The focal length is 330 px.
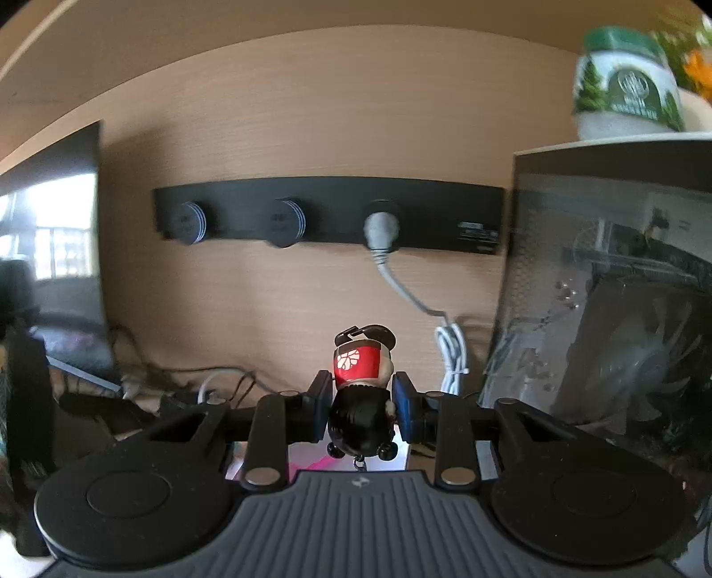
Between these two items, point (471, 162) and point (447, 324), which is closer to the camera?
point (471, 162)

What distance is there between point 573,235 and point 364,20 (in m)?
0.340

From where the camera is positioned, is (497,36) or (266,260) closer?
(497,36)

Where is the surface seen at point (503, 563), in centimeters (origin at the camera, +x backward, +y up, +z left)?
(-3.4, -3.9, -2.1)

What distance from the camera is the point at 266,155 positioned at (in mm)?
381

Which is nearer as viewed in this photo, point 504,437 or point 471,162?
point 504,437

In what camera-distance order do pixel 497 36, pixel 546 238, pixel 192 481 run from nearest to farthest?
pixel 192 481 < pixel 546 238 < pixel 497 36

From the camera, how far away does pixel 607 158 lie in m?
0.123

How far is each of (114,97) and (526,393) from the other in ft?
2.425

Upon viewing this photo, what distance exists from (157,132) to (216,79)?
130 millimetres

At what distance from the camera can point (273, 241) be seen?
39.4cm

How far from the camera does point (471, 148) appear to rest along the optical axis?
13.16 inches

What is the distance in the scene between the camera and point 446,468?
60 millimetres

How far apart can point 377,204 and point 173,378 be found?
0.503m

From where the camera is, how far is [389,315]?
1.425ft

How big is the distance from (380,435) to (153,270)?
20.80 inches

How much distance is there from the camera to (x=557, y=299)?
7.99 inches

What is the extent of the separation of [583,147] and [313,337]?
40.5cm

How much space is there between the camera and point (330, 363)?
1.575 feet

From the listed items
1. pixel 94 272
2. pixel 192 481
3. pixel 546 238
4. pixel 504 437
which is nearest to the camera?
pixel 192 481

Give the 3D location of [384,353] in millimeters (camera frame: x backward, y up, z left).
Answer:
(-143, -21, -10)

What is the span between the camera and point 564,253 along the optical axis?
19.3 centimetres

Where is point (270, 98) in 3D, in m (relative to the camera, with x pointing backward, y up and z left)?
(-0.351, 0.262, 0.117)
